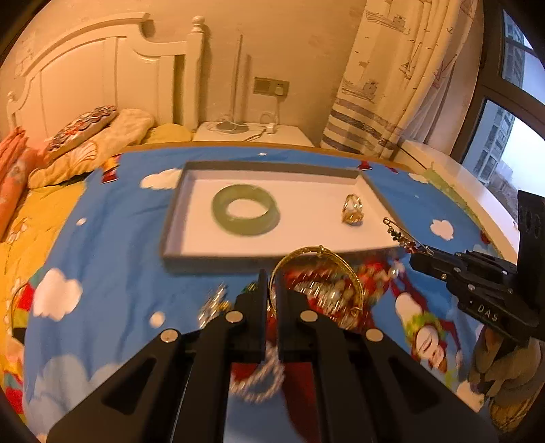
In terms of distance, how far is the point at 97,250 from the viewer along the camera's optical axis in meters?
0.177

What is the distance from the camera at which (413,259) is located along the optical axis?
0.161m

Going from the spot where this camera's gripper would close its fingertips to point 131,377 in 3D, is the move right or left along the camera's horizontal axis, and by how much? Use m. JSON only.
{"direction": "left", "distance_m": 0.040}

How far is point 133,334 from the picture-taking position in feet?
0.431

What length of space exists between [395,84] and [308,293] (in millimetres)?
821

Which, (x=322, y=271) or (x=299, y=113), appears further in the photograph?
(x=299, y=113)

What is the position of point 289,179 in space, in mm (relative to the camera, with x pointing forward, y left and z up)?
(327, -29, 71)

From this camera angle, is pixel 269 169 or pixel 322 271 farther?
pixel 269 169

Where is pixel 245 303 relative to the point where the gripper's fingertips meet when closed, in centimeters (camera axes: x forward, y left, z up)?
(-4.8, 1.1, 0.2)

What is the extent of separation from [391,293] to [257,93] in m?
1.030

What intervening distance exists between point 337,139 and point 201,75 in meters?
0.710

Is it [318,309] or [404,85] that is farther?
[404,85]

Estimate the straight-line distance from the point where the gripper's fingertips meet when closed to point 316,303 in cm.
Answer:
6.8

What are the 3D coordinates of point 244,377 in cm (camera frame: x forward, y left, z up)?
(12.8, 2.1, -11.7)

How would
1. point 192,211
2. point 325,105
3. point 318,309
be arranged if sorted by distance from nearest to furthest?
1. point 318,309
2. point 192,211
3. point 325,105

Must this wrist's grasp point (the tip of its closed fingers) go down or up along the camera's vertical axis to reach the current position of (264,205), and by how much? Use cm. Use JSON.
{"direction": "up", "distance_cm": 5.9}

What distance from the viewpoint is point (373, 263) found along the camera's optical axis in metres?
0.232

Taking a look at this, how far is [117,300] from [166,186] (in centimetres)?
18.2

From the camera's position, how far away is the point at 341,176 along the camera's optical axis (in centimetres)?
34.0

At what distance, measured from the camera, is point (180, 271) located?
0.179 meters

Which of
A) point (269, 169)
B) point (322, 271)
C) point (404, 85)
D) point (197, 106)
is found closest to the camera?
point (322, 271)

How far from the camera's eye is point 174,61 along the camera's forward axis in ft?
2.167

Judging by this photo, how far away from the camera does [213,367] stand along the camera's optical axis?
0.047 metres

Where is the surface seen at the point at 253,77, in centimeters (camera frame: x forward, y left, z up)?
(83.8, 8.8, 71.0)

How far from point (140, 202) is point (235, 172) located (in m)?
0.147

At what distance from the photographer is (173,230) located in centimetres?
20.6

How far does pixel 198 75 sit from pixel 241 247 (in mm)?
925
